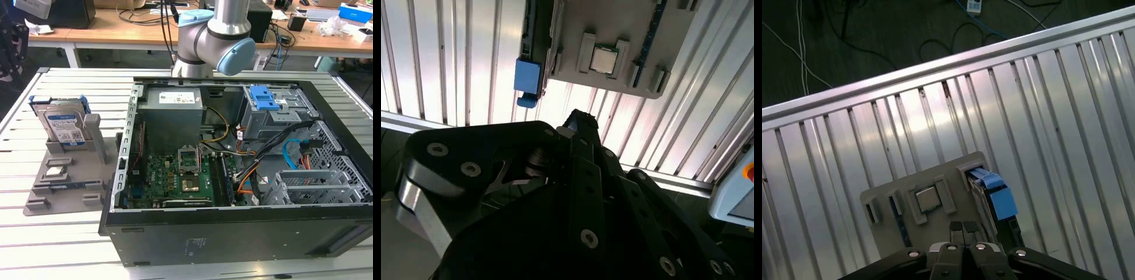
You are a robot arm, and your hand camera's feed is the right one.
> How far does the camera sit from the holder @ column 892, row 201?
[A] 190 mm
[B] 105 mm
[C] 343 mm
C
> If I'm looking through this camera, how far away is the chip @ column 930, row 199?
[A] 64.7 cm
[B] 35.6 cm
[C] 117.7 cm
B
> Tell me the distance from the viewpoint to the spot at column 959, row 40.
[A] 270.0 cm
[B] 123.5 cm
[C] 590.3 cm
B
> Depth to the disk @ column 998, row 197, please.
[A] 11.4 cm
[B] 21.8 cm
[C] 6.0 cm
B
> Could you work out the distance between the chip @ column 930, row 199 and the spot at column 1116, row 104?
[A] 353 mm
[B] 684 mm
A
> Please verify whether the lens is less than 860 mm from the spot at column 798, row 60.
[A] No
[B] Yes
A
